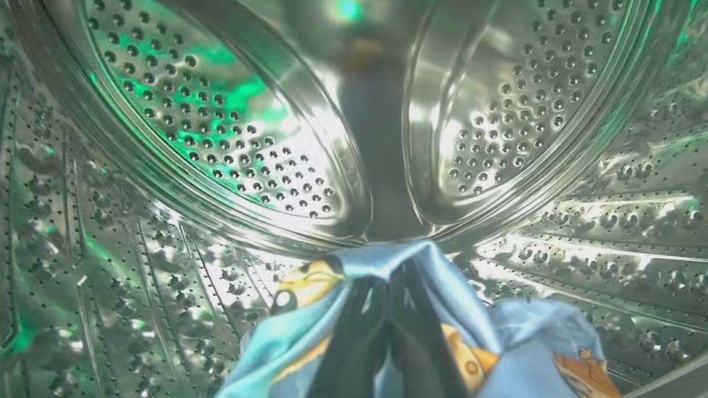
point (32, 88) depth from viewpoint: 28 cm
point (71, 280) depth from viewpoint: 26 cm
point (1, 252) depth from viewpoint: 23 cm
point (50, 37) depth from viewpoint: 29 cm
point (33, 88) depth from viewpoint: 28 cm
